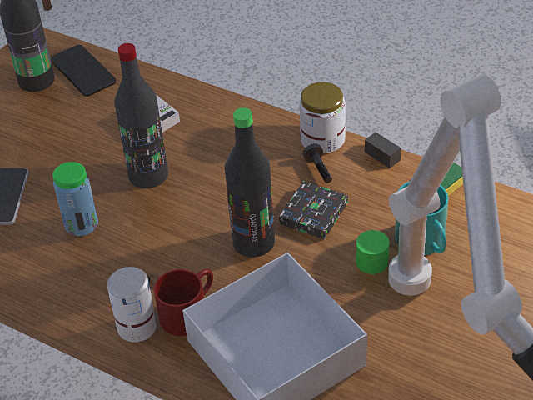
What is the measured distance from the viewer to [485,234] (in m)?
1.518

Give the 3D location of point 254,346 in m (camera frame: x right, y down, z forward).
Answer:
(-0.020, 0.239, 1.861)

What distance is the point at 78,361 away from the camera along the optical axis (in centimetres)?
283.5

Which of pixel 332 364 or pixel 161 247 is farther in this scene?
pixel 161 247

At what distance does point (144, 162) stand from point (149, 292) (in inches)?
13.34

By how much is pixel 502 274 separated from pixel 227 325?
541 mm

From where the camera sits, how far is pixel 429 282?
6.296 ft

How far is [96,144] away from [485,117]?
0.942 m

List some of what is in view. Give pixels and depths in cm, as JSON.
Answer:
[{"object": "bottle", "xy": [249, 191], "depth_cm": 188.4}, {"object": "cylinder", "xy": [372, 252], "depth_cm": 192.7}]

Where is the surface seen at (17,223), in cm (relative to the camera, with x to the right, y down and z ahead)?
(-45.6, 4.4, 208.8)

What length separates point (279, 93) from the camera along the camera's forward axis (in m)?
3.515

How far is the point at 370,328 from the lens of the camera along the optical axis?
187.7 cm

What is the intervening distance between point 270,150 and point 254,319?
416 millimetres

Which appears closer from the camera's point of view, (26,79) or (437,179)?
(437,179)

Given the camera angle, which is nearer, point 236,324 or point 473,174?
point 473,174

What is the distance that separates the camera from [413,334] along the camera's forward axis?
1.864 m

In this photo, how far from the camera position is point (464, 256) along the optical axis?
197.8cm

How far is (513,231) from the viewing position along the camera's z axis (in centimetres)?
201.3
